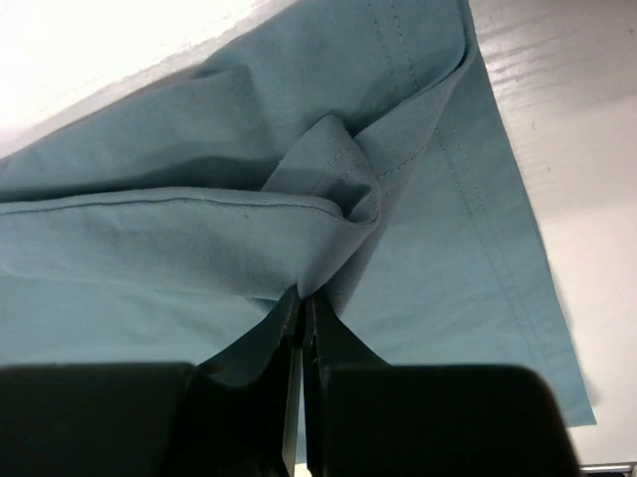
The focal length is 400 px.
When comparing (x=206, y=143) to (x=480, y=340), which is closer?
(x=206, y=143)

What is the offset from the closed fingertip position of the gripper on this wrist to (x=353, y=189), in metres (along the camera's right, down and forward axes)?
(0.018, -0.040, 0.007)

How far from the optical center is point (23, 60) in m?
0.150

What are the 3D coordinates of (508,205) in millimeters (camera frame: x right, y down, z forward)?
(85, -16, 177)

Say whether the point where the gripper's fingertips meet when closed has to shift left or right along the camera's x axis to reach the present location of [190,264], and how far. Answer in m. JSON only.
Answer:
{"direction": "left", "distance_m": 0.058}

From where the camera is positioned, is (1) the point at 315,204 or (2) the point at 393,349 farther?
(2) the point at 393,349

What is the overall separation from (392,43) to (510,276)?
0.133m

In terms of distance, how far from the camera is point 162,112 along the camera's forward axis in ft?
0.506

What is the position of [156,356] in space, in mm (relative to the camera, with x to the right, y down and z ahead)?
(-111, 78, 266)

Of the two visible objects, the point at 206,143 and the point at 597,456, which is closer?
the point at 206,143

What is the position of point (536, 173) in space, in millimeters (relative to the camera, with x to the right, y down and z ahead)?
(93, -29, 167)

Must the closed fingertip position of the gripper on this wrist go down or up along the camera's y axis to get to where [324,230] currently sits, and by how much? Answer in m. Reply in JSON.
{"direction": "up", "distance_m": 0.024}

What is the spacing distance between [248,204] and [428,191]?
0.078 metres

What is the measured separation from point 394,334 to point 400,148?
124mm

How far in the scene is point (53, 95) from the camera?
159 mm

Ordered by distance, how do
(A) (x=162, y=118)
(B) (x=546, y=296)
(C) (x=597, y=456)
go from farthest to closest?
(C) (x=597, y=456)
(B) (x=546, y=296)
(A) (x=162, y=118)

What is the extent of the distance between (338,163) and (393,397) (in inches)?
5.05

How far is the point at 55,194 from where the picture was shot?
182 mm

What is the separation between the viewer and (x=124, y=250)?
19.1 centimetres

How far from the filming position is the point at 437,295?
21.5 cm

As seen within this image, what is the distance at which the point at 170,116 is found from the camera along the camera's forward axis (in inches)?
6.10

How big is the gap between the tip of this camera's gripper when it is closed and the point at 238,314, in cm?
9.6

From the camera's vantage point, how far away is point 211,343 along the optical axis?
252mm

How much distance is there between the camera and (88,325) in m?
0.254

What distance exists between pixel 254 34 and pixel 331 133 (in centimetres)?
4.4

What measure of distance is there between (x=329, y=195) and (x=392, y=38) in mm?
60

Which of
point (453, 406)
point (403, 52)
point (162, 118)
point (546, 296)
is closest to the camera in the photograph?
point (453, 406)
